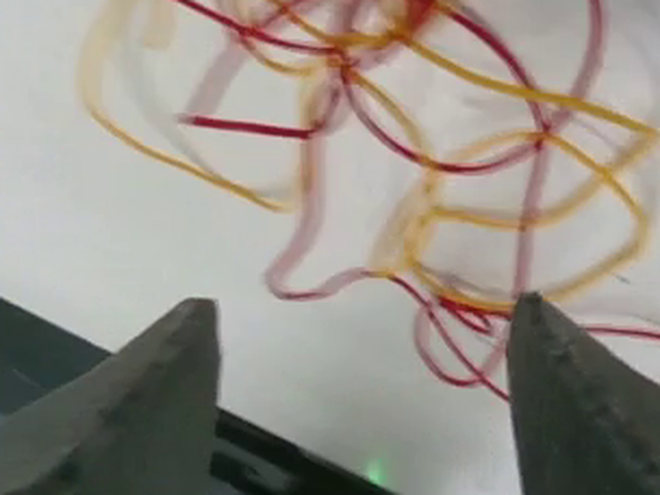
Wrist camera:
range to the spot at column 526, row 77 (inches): 8
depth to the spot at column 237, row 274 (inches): 12
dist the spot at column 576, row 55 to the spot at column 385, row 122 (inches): 2
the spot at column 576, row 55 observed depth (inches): 8
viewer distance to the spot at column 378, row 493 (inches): 16
